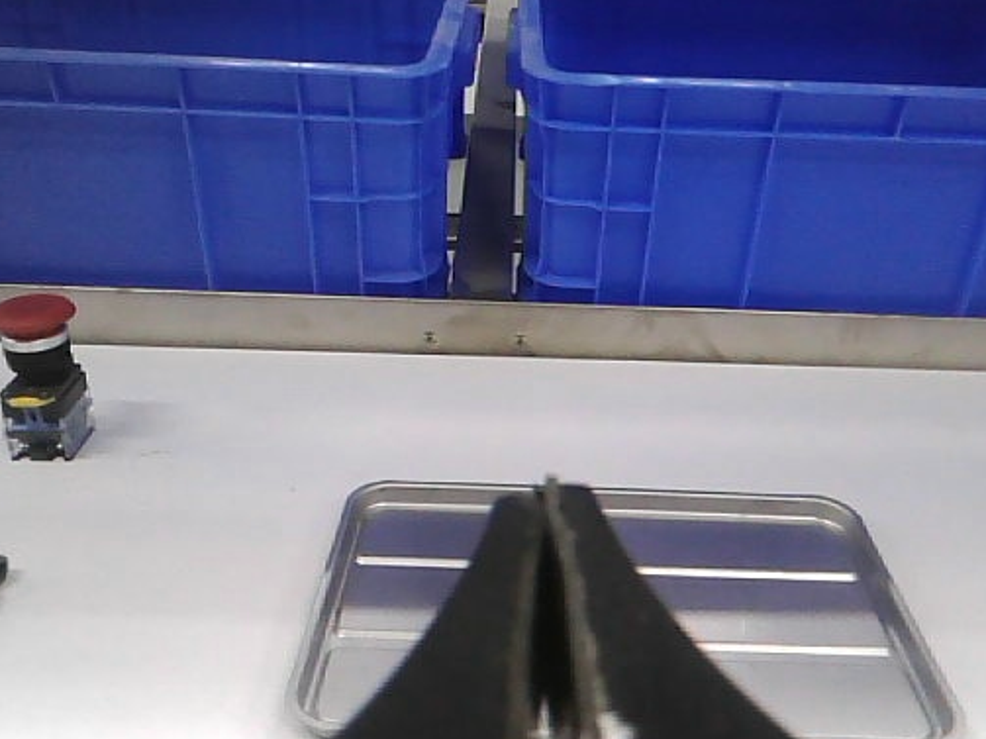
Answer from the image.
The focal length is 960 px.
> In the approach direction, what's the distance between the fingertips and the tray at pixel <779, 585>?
The tray at pixel <779, 585> is 0.249 m ahead.
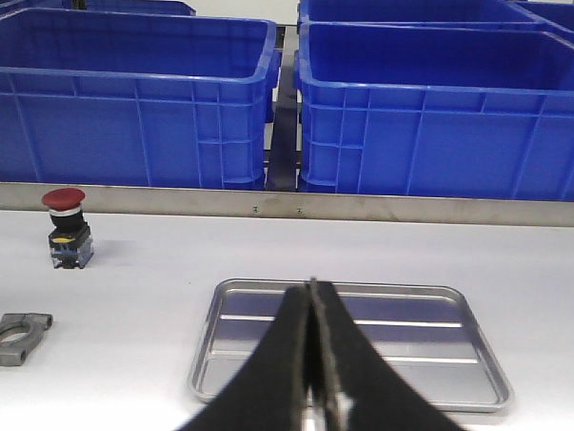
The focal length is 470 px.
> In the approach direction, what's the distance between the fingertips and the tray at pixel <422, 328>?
The tray at pixel <422, 328> is 0.251 m ahead.
